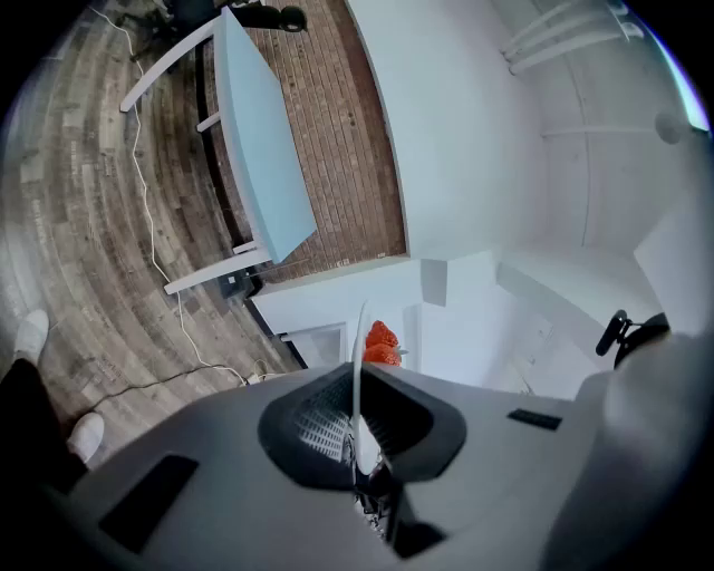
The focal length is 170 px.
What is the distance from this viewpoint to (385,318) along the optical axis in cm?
153.6

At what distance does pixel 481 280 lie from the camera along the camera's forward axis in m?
1.189

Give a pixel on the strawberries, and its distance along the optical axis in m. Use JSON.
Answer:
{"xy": [383, 340], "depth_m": 0.127}

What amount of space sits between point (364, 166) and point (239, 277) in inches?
50.64

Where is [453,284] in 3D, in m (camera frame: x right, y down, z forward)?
(0.724, 0.013, 1.174)

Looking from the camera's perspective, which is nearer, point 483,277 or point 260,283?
point 483,277

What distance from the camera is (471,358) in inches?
76.46

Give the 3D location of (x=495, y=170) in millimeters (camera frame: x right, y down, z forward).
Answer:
(1117, -917, 978)

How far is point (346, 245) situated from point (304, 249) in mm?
346

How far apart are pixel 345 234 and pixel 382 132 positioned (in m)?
0.837

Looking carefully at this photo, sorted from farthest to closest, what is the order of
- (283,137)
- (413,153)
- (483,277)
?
(483,277)
(413,153)
(283,137)

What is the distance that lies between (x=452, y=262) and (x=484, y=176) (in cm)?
77.7

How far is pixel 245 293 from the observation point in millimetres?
1266

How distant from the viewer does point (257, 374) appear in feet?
3.749

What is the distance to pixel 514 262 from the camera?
1.078m

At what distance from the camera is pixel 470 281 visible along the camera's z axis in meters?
1.181

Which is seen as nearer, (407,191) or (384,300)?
(407,191)

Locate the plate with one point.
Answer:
(357,368)

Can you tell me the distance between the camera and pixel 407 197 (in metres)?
1.091
